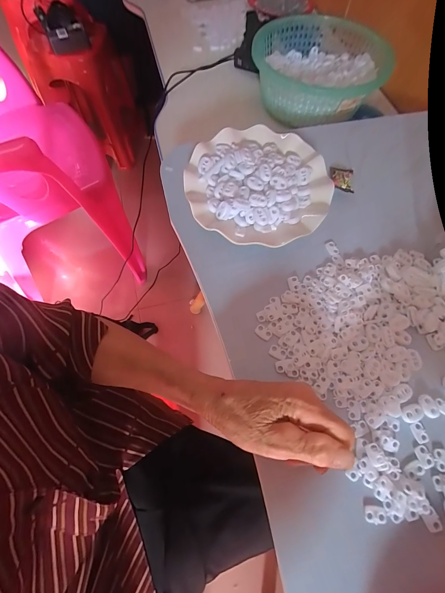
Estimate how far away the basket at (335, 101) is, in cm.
47.4
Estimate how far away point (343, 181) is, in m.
0.36
